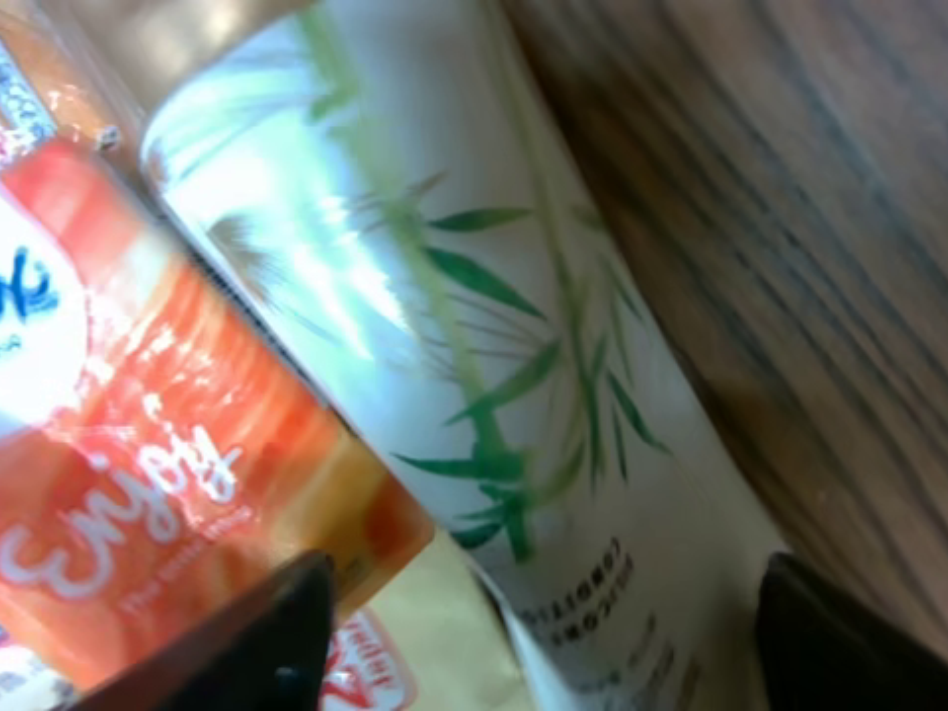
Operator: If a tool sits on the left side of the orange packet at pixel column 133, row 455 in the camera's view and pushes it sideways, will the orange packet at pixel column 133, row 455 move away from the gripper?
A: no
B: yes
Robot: A
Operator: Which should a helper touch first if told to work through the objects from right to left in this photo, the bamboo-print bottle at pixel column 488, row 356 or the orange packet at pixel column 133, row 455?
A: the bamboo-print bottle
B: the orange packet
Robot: A
